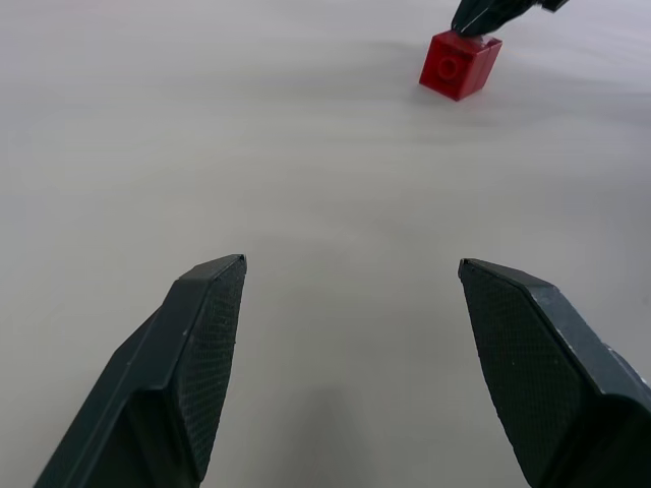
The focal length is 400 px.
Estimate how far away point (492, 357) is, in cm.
8.4
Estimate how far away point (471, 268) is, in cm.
9.8
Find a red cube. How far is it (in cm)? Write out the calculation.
Position in the image: (460, 61)
Opposite edges: (428, 53), (488, 73)
Span in pixels = √((488 - 428)² + (73 - 53)²) = 63 px
True span ≈ 4.1 cm
Distance from the camera = focal length · true span / span in pixels = 400 · 4.1 / 63 = 26.0 cm
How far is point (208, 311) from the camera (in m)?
0.070
